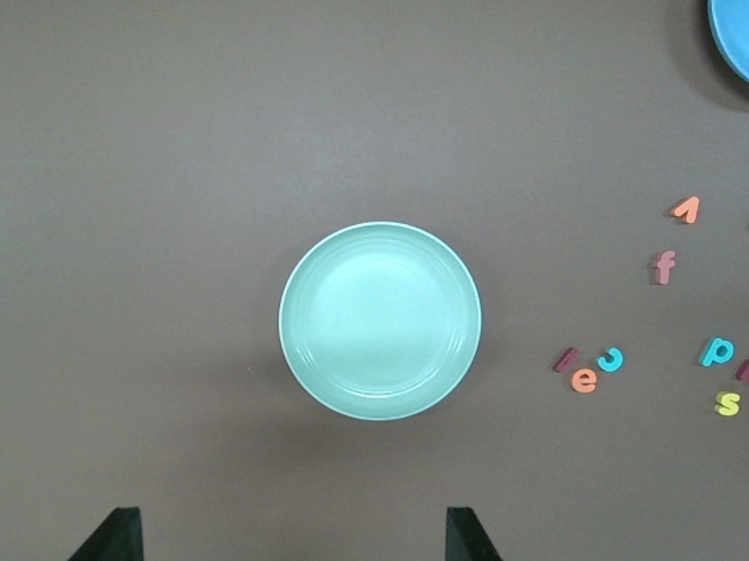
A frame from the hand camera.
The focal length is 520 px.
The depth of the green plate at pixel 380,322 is 521 mm.
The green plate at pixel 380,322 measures 197 mm across.
